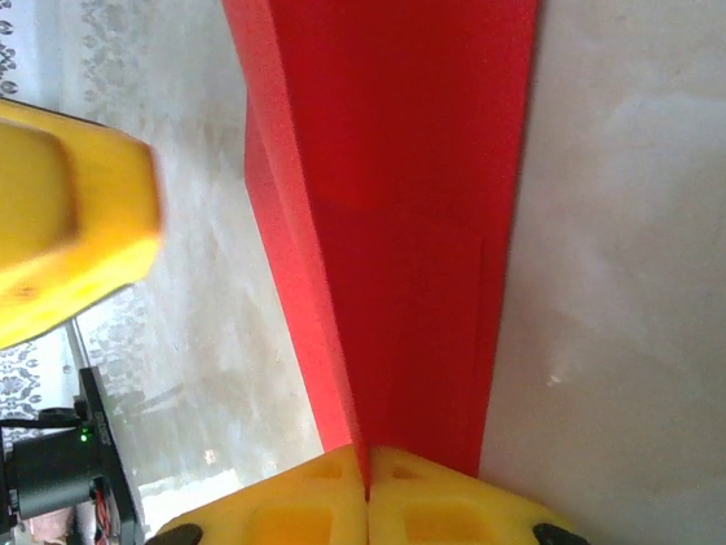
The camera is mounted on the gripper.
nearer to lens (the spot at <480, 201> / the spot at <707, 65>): the spot at <707, 65>
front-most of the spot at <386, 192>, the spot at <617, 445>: the spot at <617, 445>
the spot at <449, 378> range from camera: 8.3 cm
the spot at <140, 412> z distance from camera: 31.4 cm
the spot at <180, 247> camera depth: 21.1 cm
